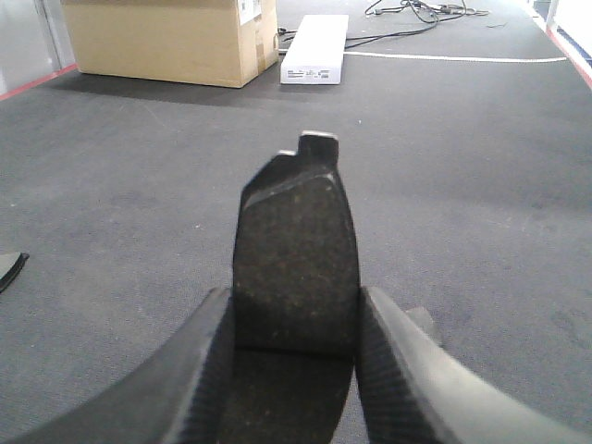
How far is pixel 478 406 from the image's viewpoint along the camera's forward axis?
0.071 m

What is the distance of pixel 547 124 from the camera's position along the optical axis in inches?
33.33

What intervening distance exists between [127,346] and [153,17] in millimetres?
835

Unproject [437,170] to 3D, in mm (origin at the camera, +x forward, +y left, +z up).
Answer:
(709, -222, 56)

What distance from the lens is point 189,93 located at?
3.441 ft

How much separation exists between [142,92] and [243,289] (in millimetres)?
1043

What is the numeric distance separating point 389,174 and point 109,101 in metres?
0.663

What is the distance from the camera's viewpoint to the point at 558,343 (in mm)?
421

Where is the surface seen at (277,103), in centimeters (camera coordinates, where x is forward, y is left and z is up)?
(98.2, 3.7, 22.4)

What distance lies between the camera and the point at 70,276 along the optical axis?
52.0cm

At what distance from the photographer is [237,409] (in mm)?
123

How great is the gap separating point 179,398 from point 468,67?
1241 millimetres

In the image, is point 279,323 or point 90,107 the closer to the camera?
point 279,323

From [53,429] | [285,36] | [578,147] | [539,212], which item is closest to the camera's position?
[53,429]

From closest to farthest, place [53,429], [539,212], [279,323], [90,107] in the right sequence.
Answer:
1. [53,429]
2. [279,323]
3. [539,212]
4. [90,107]

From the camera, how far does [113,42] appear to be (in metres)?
1.101

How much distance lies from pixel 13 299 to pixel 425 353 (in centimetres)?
52.0

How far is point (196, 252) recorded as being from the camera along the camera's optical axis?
21.60 inches

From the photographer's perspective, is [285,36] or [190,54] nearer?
[190,54]

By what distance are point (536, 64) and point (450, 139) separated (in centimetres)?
53.9

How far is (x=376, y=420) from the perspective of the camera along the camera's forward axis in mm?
98

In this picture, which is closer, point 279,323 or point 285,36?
point 279,323

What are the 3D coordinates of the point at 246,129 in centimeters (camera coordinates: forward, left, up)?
(86.7, 9.1, 14.8)
